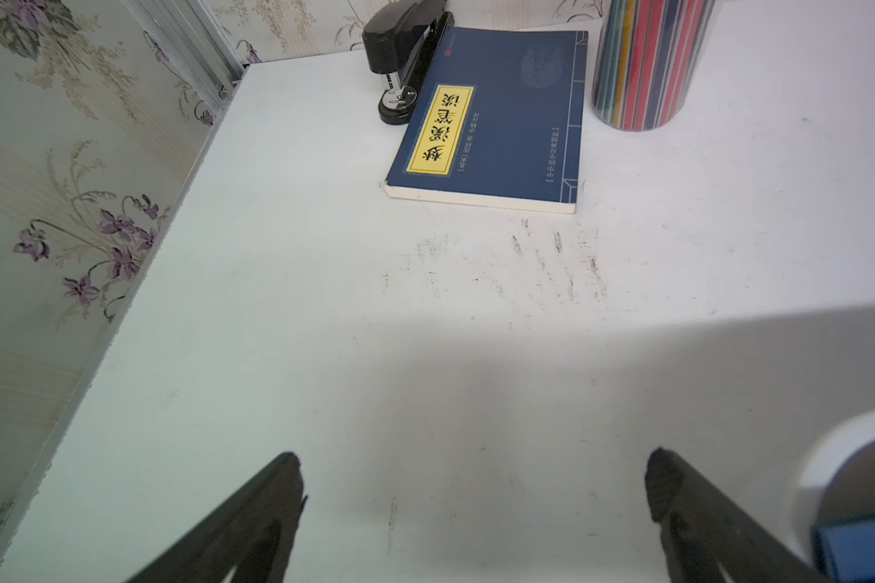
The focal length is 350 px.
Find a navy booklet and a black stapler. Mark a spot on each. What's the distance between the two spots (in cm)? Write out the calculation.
Navy booklet: pixel (489, 149), depth: about 24.6 cm
Black stapler: pixel (403, 32), depth: about 25.4 cm
Difference across the image: about 10.4 cm
Depth difference = 25.4 - 24.6 = 0.8 cm
Distance = sqrt(difference across the image^2 + depth difference^2) = sqrt(10.4^2 + 0.8^2) = 10.4 cm
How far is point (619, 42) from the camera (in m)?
0.213
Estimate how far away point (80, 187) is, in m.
0.266
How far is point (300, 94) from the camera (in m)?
0.319
